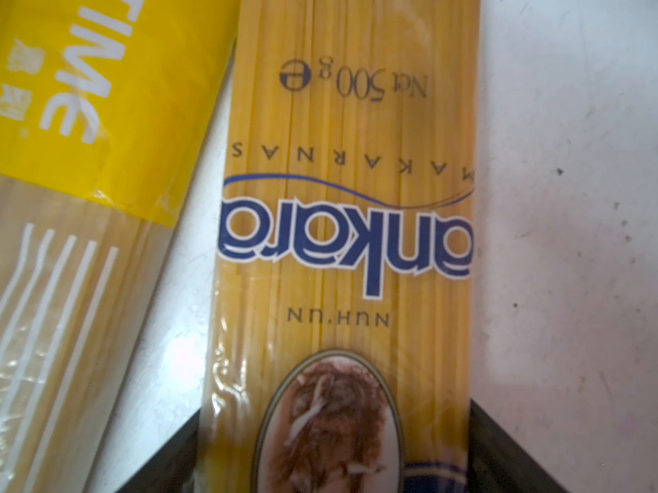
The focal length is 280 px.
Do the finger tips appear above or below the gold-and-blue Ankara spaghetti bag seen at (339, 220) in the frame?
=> Below
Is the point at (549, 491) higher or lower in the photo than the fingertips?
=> Lower
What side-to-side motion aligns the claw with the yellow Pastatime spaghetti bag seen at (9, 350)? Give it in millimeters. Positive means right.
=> -89
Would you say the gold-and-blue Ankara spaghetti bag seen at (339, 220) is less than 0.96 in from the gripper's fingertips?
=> No
